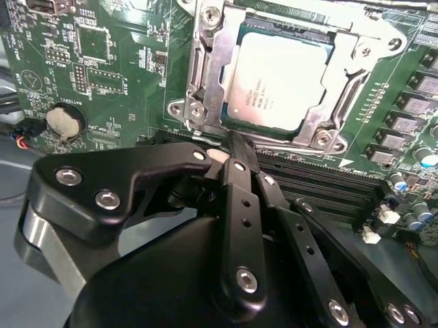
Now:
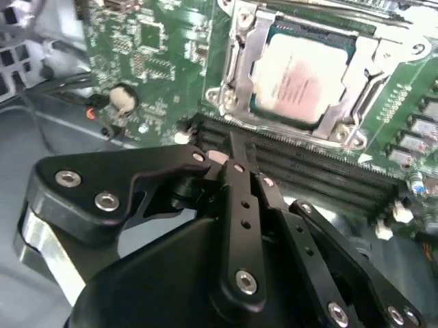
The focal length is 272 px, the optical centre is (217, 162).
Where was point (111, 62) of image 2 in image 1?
[46, 78]
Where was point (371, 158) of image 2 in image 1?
[352, 161]
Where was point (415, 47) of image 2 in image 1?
[391, 42]
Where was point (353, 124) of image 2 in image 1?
[334, 127]
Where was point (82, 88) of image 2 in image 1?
[8, 113]
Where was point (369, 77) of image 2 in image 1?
[349, 76]
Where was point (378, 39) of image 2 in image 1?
[357, 35]
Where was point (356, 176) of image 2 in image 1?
[337, 182]
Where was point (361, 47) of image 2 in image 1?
[340, 44]
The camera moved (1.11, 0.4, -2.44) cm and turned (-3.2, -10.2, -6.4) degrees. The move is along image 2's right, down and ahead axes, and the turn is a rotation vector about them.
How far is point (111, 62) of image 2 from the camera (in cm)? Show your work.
In image 1: (46, 78)
Lens distortion: small
Without the rotation = (46, 78) rotated by (3.2, 10.2, 6.4) degrees = (115, 54)
Parallax in y = 54 - 62 = -8 px, too small to triangulate
Estimated depth: about 18.9 cm
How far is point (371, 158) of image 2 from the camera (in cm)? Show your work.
In image 1: (352, 161)
Lens distortion: small
Without the rotation = (352, 161) rotated by (3.2, 10.2, 6.4) degrees = (419, 165)
Parallax in x = 419 - 371 = 48 px
Pixels from centre = 419 - 217 = 202 px
Depth = (focal length * move right - pixels from centre * move ahead) / parallax = (272 * 1.11 - 202 * (-2.44)) / 48 = (301.92 - (-492.88)) / 48 = 794.8 / 48 = 16.6 cm
